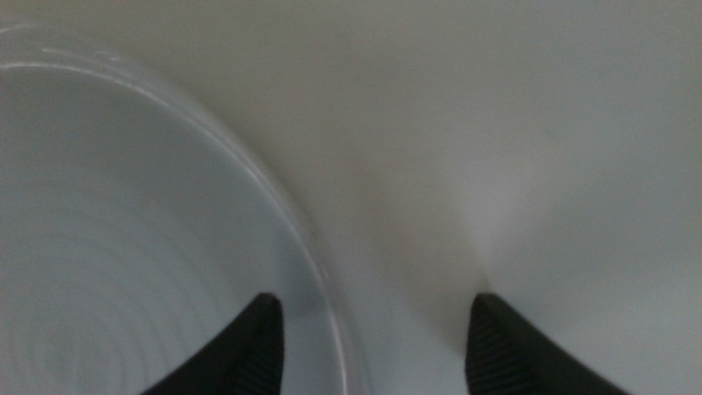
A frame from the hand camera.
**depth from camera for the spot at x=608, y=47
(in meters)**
0.114

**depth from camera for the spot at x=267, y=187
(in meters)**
0.134

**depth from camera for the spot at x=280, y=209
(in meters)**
0.134

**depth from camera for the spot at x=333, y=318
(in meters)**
0.140

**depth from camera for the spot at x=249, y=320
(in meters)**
0.099

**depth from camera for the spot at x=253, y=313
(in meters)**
0.102

